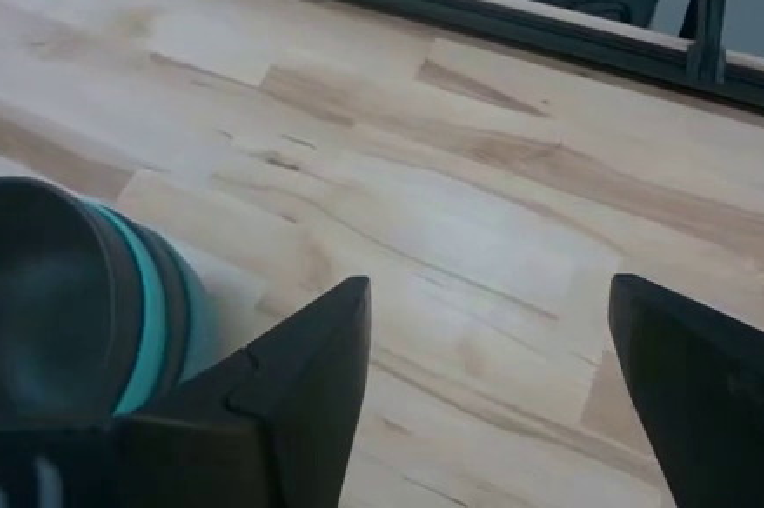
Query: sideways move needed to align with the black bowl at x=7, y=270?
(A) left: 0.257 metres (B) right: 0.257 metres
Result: A
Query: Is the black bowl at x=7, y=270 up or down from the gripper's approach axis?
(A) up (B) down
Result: B
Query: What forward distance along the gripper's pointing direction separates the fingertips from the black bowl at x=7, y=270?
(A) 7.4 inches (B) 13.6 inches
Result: A
